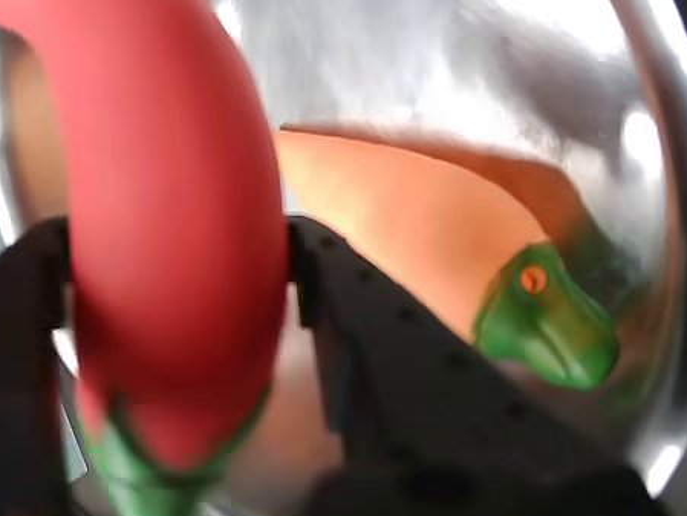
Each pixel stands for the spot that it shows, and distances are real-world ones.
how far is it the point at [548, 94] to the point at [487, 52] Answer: approx 2.2 cm
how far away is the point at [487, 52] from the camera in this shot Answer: It's about 18.1 cm away.
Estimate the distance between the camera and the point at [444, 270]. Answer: Around 17.4 cm.
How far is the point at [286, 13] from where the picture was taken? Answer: Around 21.4 cm.
